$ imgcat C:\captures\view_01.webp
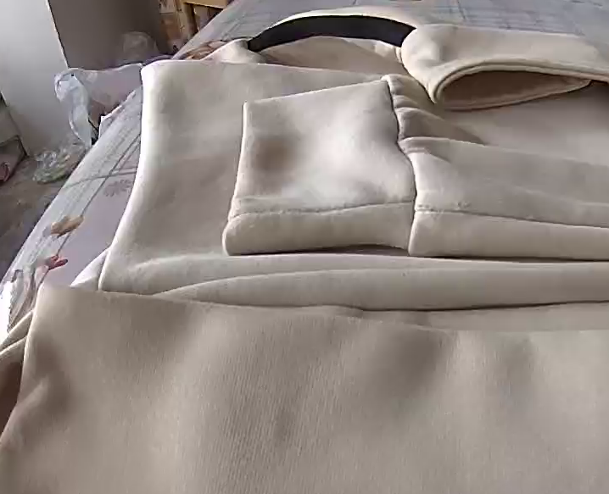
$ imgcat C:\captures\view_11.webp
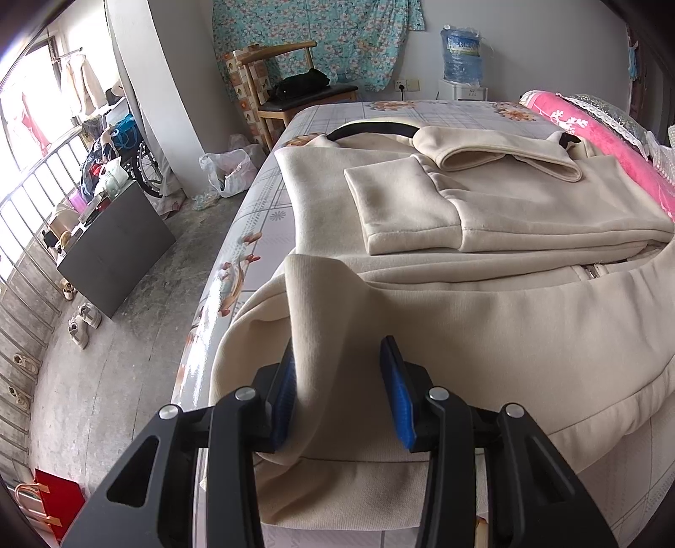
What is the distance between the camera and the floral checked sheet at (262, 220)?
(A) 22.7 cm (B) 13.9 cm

(A)

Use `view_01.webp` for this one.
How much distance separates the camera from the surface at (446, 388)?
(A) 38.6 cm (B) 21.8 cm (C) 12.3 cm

(C)

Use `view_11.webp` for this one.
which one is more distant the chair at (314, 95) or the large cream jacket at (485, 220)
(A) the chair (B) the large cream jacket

(A)

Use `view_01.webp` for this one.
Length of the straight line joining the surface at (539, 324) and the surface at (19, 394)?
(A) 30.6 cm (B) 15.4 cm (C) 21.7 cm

(B)

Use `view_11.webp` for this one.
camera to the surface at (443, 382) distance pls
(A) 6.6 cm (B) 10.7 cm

(B)

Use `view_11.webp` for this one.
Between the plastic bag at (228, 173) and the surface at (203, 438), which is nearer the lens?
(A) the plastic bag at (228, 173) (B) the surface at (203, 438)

(B)

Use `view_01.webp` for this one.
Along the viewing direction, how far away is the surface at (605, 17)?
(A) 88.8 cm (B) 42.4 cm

(B)

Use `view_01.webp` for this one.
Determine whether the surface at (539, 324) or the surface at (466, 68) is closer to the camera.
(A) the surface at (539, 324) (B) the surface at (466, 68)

(A)

